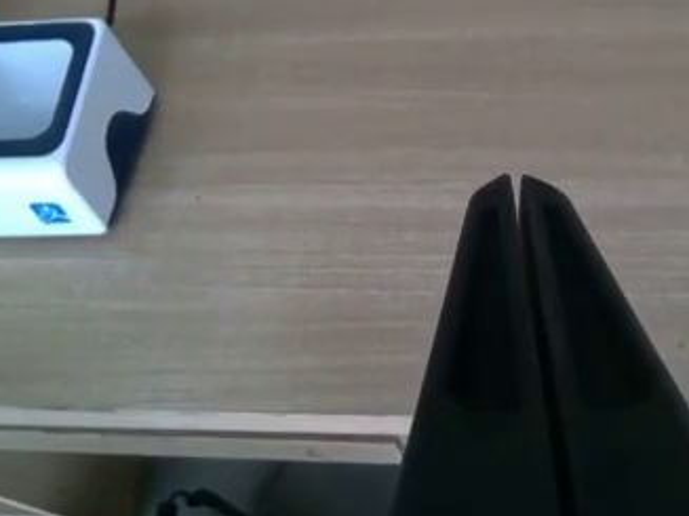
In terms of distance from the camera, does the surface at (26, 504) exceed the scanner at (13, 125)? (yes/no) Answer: yes
